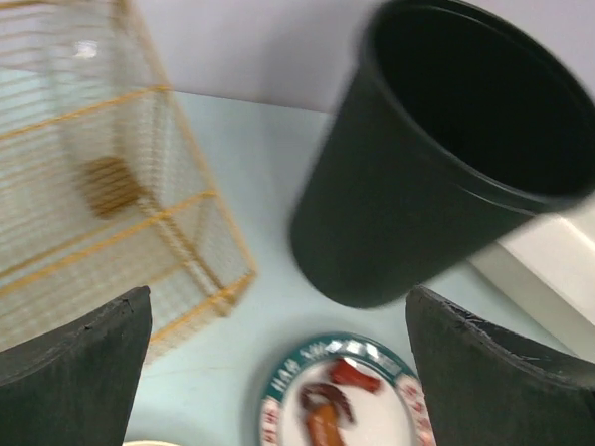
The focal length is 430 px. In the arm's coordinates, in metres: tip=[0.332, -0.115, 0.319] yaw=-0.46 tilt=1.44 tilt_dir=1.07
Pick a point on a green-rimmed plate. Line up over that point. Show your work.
Green-rimmed plate: pixel (390, 442)
Going straight down, the gripper lands at: (185, 432)
Gap right in the image ≈ 0.212 m
Gap up in the image ≈ -0.002 m
Image right, in the arm's axes = (cos(yaw), sin(yaw)) = (cos(-0.46), sin(-0.46)) = (0.896, -0.444)
Image up, in the arm's axes = (-sin(yaw), cos(yaw)) = (0.444, 0.896)
Move = gap right * image right + gap up * image up = 0.212 * (0.896, -0.444) + (-0.002) * (0.444, 0.896) = (0.189, -0.096) m
Goal = tip + move = (0.332, -0.115) + (0.189, -0.096) = (0.521, -0.211) m
Length of the move = sqrt(0.189^2 + (-0.096)^2) = 0.212 m
Lined up before the move (within 0.02 m)? 0.212 >= 0.02, so no
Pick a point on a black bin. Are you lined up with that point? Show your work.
Black bin: pixel (475, 79)
Going straight down, the gripper lands at: (185, 432)
Gap right in the image ≈ 0.240 m
Gap up in the image ≈ 0.318 m
Image right, in the arm's axes = (cos(yaw), sin(yaw)) = (cos(-0.46), sin(-0.46)) = (0.896, -0.444)
Image up, in the arm's axes = (-sin(yaw), cos(yaw)) = (0.444, 0.896)
Move = gap right * image right + gap up * image up = 0.240 * (0.896, -0.444) + 0.318 * (0.444, 0.896) = (0.356, 0.178) m
Goal = tip + move = (0.332, -0.115) + (0.356, 0.178) = (0.688, 0.063) m
Length of the move = sqrt(0.356^2 + 0.178^2) = 0.398 m
Lined up (within 0.02 m)? 0.398 >= 0.02, so no
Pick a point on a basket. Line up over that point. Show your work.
Basket: pixel (38, 203)
Going straight down, the gripper lands at: (185, 432)
Gap right in the image ≈ -0.185 m
Gap up in the image ≈ 0.222 m
Image right, in the arm's axes = (cos(yaw), sin(yaw)) = (cos(-0.46), sin(-0.46)) = (0.896, -0.444)
Image up, in the arm's axes = (-sin(yaw), cos(yaw)) = (0.444, 0.896)
Move = gap right * image right + gap up * image up = -0.185 * (0.896, -0.444) + 0.222 * (0.444, 0.896) = (-0.067, 0.281) m
Goal = tip + move = (0.332, -0.115) + (-0.067, 0.281) = (0.265, 0.166) m
Length of the move = sqrt((-0.067)^2 + 0.281^2) = 0.289 m
Lined up before the move (within 0.02 m)? 0.289 >= 0.02, so no
